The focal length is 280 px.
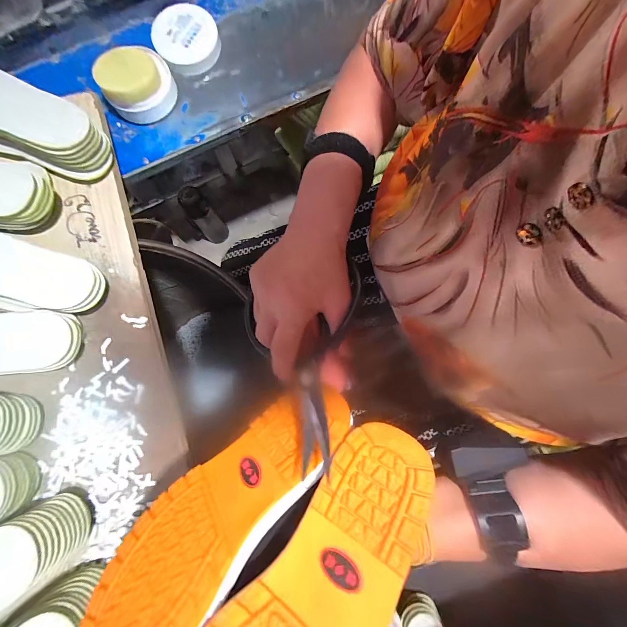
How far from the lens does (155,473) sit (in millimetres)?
342

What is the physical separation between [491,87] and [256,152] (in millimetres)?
954

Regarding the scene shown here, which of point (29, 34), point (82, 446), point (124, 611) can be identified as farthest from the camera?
point (29, 34)

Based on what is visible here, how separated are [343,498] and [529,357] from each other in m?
0.155

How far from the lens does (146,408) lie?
35.0 cm

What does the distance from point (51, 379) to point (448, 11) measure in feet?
1.741

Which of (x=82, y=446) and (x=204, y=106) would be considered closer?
(x=82, y=446)

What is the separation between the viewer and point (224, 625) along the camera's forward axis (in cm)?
16.9

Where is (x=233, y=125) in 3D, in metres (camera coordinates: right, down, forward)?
(-0.127, -0.297, 0.451)

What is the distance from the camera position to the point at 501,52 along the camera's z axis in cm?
14.4

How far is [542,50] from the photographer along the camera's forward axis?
12.9 centimetres

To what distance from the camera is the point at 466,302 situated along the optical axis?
0.201 metres

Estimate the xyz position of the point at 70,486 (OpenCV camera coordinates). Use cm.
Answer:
(-28.6, 20.3, 33.5)

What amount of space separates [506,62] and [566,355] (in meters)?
0.157

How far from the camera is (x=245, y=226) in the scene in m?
1.038

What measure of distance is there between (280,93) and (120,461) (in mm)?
575

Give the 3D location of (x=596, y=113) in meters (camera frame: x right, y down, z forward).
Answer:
(0.124, -0.088, 0.126)

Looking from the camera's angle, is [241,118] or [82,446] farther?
[241,118]

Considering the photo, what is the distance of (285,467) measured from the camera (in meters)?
0.220

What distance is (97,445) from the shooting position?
341 millimetres

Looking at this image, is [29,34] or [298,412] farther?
[29,34]

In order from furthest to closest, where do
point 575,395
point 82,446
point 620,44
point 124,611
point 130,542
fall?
1. point 82,446
2. point 130,542
3. point 124,611
4. point 575,395
5. point 620,44

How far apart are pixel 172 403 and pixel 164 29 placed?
581 millimetres
